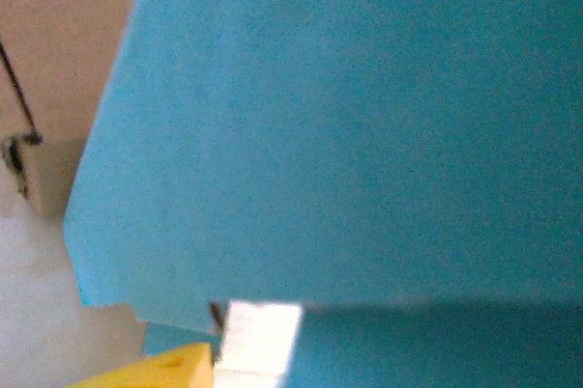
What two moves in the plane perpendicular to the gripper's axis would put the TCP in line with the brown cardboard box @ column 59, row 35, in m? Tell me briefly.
0.038 m to the left and 0.073 m up.
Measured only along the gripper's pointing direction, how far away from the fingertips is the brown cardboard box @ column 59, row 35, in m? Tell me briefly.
0.007 m along the approach axis.
